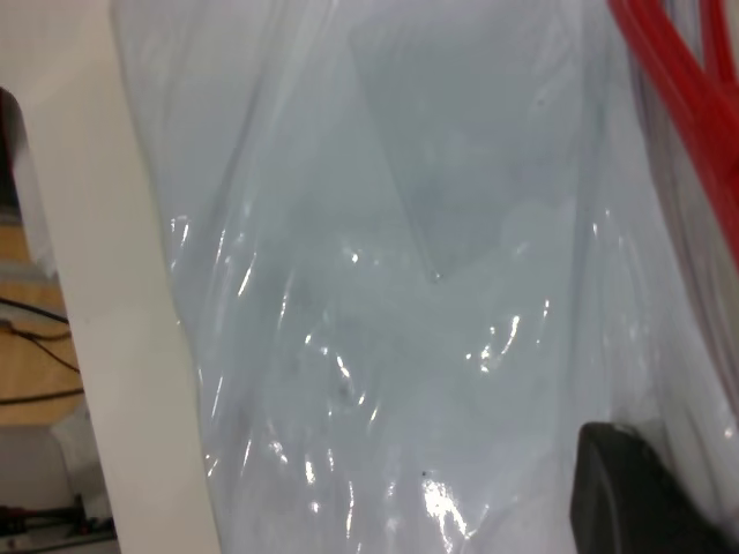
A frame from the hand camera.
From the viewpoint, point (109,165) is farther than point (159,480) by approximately 0.044m.
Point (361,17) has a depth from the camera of 0.236m.
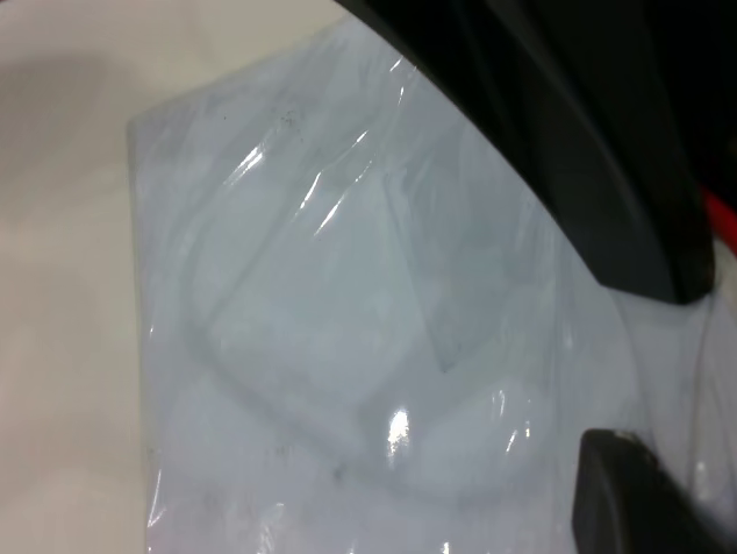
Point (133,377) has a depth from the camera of 0.274m.
